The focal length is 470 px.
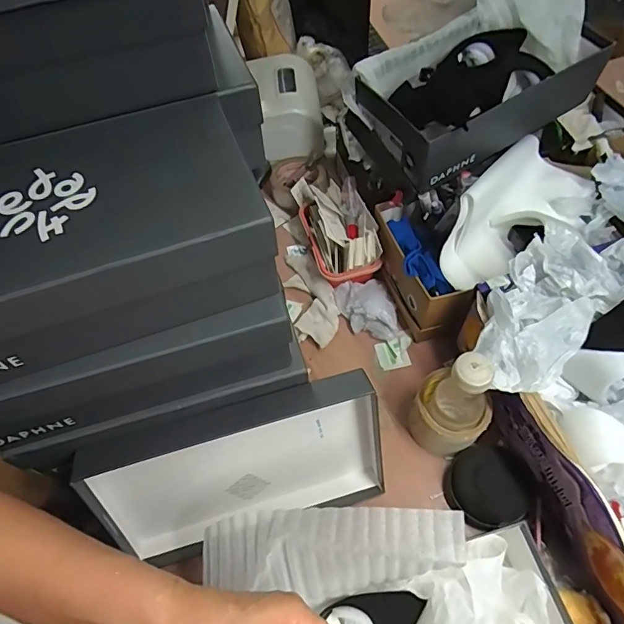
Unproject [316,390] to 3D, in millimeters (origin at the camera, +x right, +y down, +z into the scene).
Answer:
(4, 81, 488)

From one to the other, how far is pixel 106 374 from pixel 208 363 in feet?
0.273

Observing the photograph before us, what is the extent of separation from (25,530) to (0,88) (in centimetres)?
33.0

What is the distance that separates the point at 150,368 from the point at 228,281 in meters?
0.102

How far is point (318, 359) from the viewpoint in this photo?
69.4 cm

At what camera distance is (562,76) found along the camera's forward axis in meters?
0.610

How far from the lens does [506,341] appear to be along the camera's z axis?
0.504m

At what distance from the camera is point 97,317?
1.145ft

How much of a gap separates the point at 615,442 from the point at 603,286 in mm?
167

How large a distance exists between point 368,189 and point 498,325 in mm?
323

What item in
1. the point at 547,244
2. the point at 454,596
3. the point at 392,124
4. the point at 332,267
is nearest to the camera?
the point at 454,596

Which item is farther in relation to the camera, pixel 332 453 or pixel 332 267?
pixel 332 267

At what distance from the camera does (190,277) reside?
354 mm

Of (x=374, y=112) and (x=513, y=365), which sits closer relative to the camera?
(x=513, y=365)

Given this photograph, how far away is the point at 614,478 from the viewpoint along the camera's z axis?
1.643 ft

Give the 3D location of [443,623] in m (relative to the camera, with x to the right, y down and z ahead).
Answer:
(0.127, 0.300, 0.458)

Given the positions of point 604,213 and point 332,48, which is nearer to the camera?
point 604,213

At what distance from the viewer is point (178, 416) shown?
18.89 inches

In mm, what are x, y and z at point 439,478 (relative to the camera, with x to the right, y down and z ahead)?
(165, 214, 612)

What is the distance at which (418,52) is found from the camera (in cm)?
65.5

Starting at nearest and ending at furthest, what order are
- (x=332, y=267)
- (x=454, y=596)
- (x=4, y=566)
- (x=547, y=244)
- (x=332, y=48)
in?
(x=4, y=566), (x=454, y=596), (x=547, y=244), (x=332, y=267), (x=332, y=48)

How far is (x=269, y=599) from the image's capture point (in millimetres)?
324

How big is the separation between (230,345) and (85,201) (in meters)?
0.160
